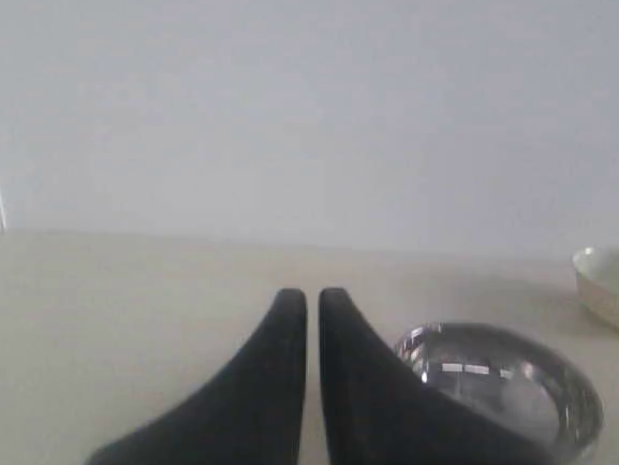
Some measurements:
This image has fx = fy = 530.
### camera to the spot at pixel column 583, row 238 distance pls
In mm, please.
694 millimeters

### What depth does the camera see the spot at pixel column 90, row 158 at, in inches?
27.5 inches

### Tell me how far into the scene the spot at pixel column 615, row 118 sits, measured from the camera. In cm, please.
62.4 centimeters

